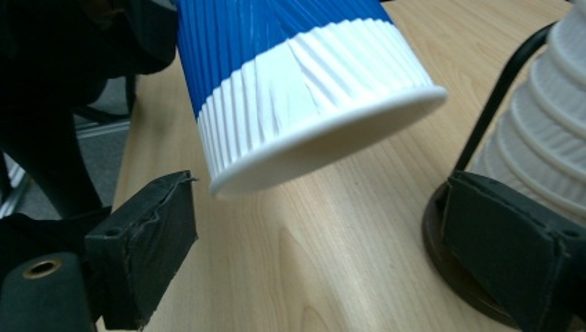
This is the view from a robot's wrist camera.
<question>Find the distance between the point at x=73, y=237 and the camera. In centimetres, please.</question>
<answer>About 29.8 cm from the camera.</answer>
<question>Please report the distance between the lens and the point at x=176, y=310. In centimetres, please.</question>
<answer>The point at x=176, y=310 sits about 18.2 cm away.</answer>
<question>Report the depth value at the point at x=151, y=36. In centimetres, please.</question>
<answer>9.5 cm, roughly.</answer>
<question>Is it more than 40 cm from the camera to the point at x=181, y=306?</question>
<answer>no</answer>
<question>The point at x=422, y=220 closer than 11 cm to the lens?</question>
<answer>no</answer>
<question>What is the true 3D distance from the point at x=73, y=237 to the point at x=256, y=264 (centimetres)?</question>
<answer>roughly 21.9 cm</answer>
